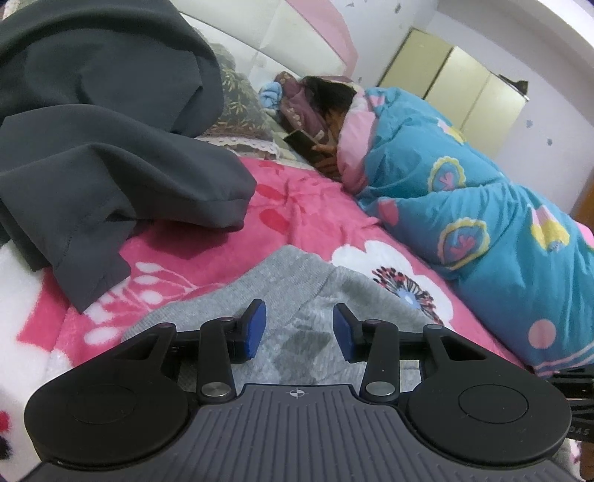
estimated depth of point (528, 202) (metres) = 0.451
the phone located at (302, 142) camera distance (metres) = 0.659
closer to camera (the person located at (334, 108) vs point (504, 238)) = point (504, 238)
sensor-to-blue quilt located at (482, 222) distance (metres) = 0.446
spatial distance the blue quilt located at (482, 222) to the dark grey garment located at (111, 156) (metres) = 0.562
